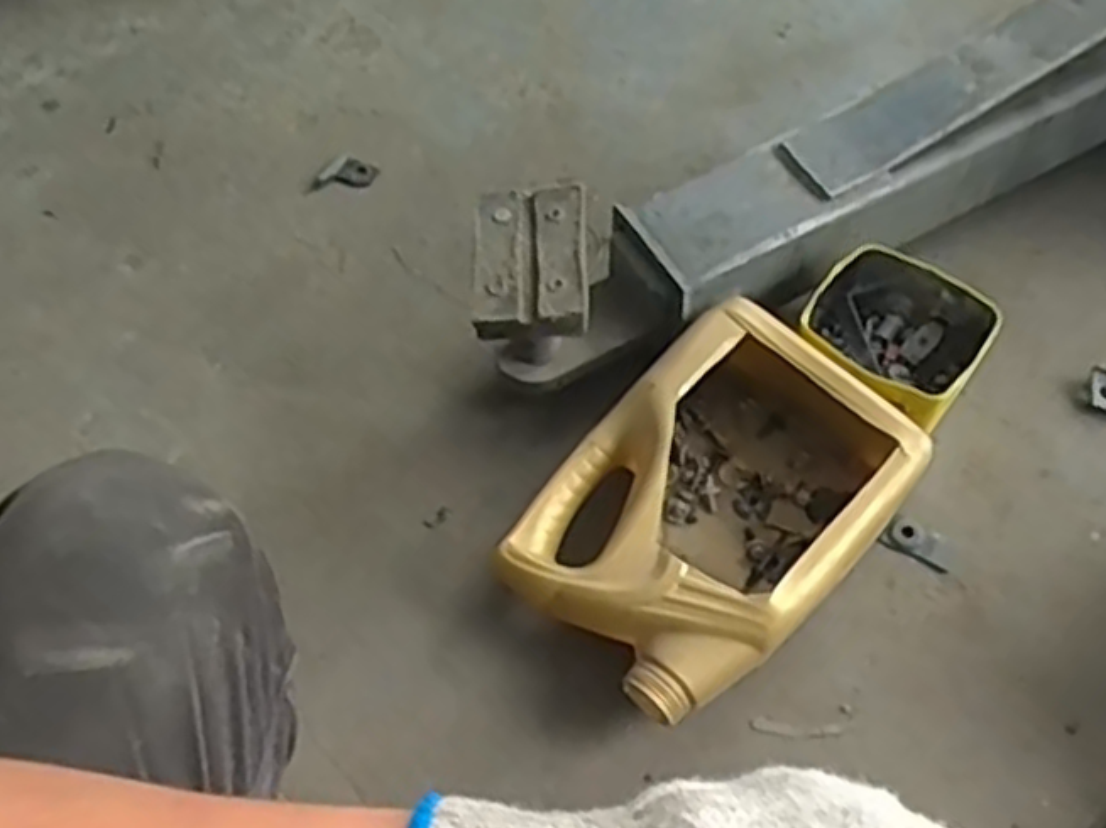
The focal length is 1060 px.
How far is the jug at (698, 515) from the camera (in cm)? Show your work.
Edges: (891, 404), (626, 697)
True span ≈ 30.1 cm
Span in pixels = √((891 - 626)² + (697 - 404)²) = 395 px
Depth = focal length · true span / span in pixels = 1060 · 30.1 / 395 = 80.8 cm
